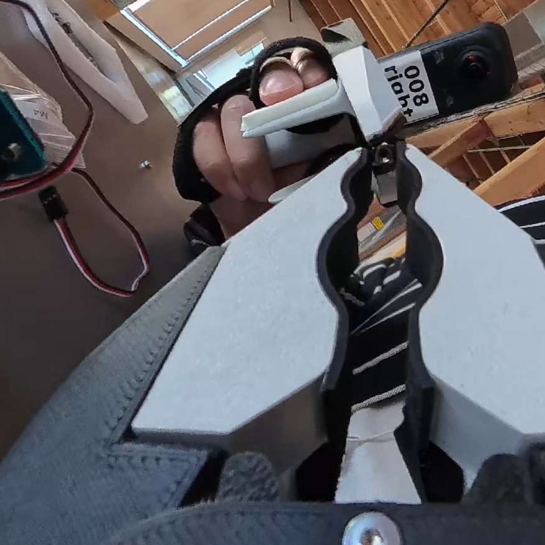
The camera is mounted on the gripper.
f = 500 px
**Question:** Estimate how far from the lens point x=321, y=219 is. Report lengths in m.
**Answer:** approx. 0.102 metres

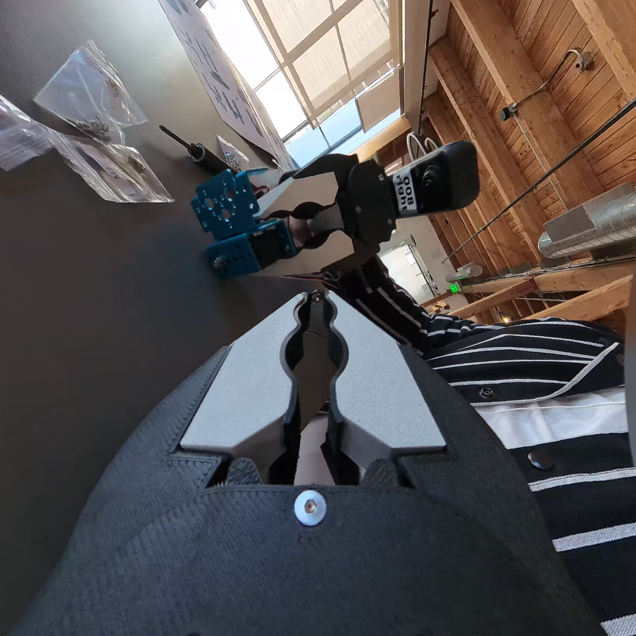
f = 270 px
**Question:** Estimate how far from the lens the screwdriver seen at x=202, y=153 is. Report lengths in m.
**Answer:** approx. 0.245 metres

